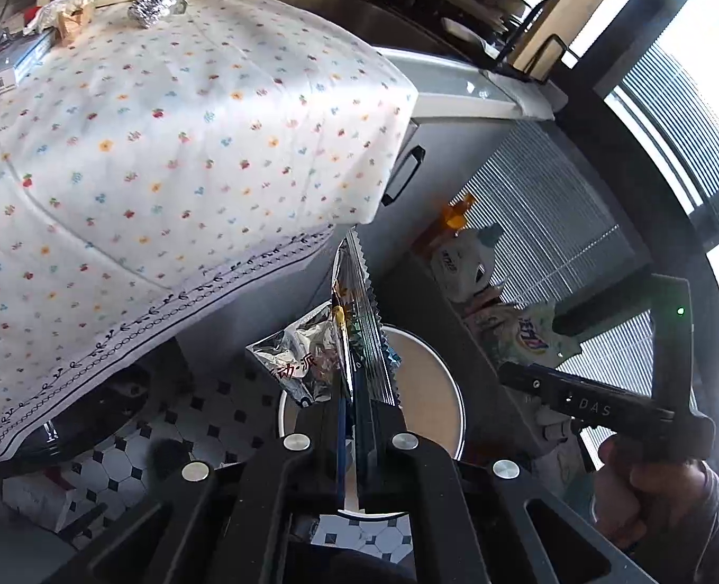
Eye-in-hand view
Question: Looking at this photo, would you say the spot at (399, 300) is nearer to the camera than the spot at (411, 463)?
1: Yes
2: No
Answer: 2

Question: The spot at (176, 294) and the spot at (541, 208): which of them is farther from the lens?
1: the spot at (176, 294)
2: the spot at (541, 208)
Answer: 2

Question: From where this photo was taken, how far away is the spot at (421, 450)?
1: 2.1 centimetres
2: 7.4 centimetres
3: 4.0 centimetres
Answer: 2

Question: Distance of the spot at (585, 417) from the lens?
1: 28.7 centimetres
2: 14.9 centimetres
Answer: 2

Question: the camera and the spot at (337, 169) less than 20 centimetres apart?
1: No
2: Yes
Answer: 1

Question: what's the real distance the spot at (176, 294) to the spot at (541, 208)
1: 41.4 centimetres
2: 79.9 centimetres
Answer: 2

